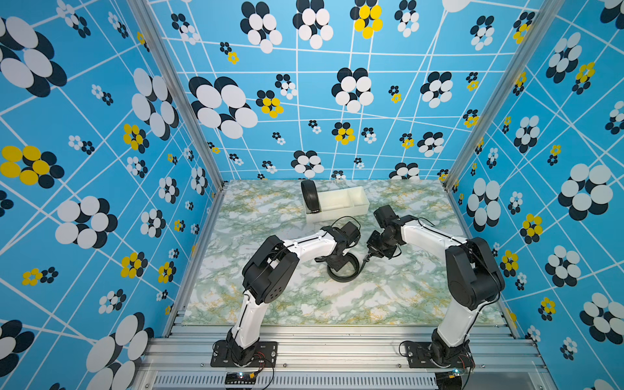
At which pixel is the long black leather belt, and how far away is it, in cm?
(311, 202), 97.5 cm
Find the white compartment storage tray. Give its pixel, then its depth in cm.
(345, 203), 113.5 cm
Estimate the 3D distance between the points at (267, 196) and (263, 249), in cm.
66.3
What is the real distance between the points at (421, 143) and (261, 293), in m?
0.939
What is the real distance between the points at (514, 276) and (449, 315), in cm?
44.9
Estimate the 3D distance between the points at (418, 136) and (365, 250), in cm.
55.7
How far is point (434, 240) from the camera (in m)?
0.579
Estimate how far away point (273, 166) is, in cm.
119.8
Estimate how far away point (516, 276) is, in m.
0.844
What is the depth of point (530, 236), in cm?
78.9
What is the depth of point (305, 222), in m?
1.081
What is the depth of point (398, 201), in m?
1.165
